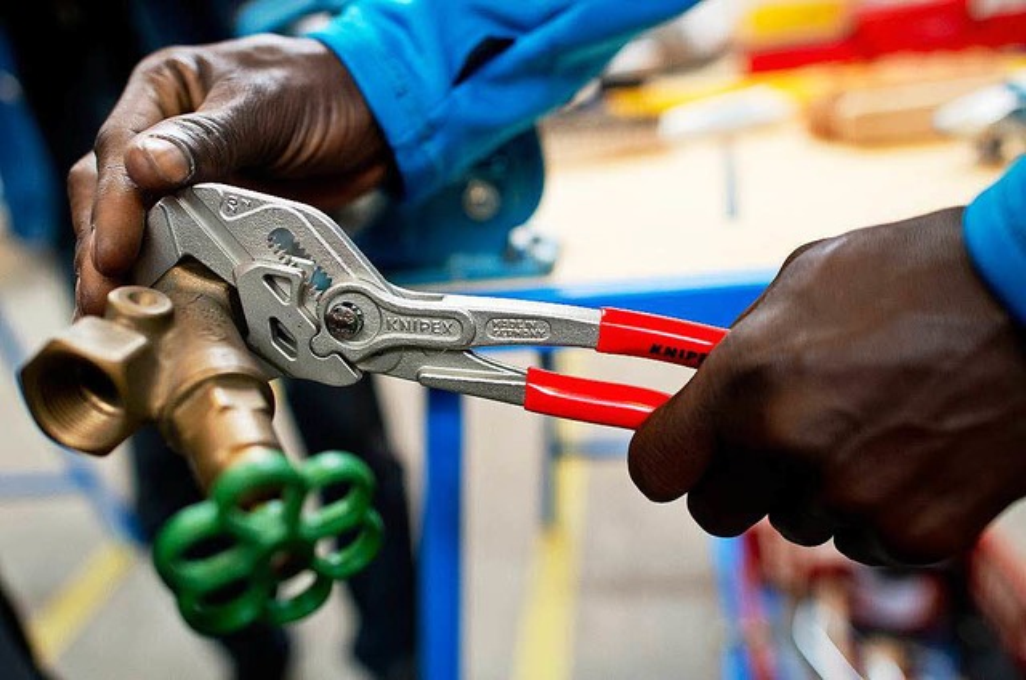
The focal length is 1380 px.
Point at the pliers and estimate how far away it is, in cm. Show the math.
Location: (398, 323)
Opposite edges: (143, 241), (667, 395)
Size in the image = sqrt((667 - 143)^2 + (395 - 241)^2) = 546 px
True size ≈ 18.8 cm
Depth = focal length * true size / size in the image = 1380 * 18.8 / 546 = 47.5 cm
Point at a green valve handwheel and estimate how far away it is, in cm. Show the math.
Location: (268, 541)
Opposite edges: (169, 587), (372, 489)
Size in the image = sqrt((372 - 169)^2 + (587 - 489)^2) = 225 px
True size ≈ 6.5 cm
Depth = focal length * true size / size in the image = 1380 * 6.5 / 225 = 39.9 cm
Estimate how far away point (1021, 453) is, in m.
0.429
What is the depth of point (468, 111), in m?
0.588
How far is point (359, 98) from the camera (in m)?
0.566
